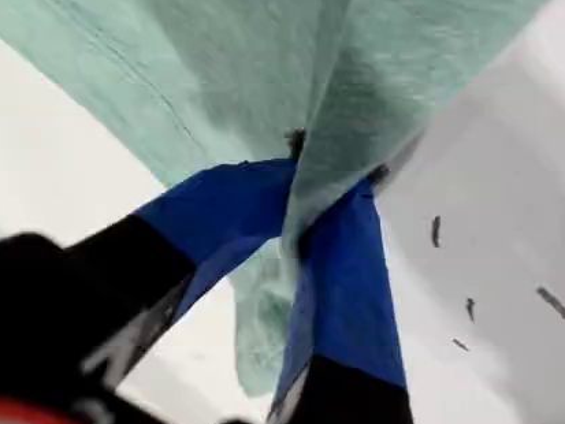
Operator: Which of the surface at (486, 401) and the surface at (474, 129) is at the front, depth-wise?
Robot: surface at (474, 129)
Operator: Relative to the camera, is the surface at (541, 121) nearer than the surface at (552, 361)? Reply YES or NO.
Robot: YES.
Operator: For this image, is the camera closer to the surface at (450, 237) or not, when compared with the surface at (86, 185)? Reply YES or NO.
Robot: YES.
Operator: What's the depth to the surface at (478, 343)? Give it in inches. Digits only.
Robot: 8.4
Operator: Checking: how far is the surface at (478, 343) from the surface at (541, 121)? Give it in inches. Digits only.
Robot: 3.5
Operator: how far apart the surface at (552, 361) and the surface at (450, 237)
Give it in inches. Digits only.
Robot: 2.3
